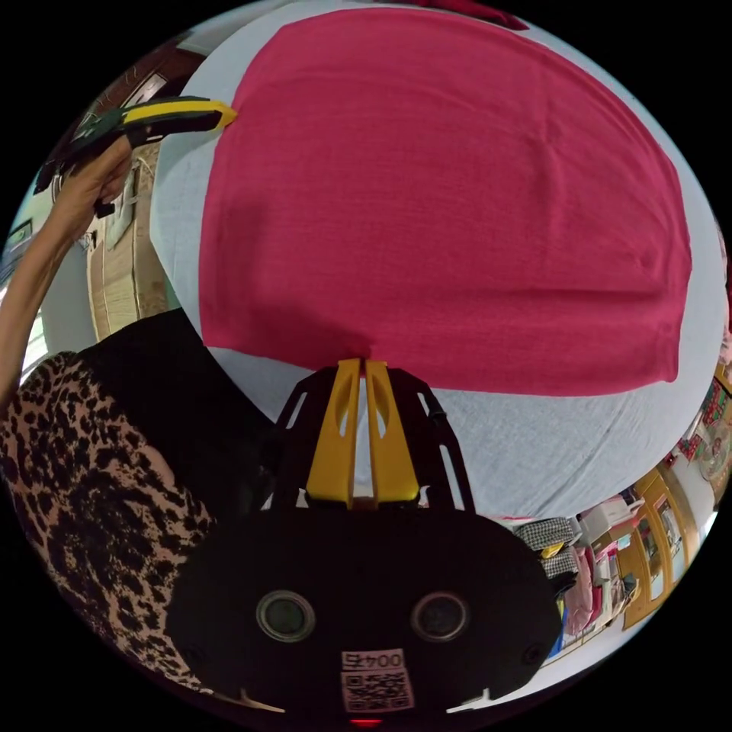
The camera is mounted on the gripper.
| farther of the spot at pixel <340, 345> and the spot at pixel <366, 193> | the spot at pixel <340, 345> |
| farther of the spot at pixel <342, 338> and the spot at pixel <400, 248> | the spot at pixel <342, 338> |
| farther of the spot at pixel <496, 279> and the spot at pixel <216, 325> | the spot at pixel <216, 325> |
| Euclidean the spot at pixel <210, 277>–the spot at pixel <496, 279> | 0.300 metres |
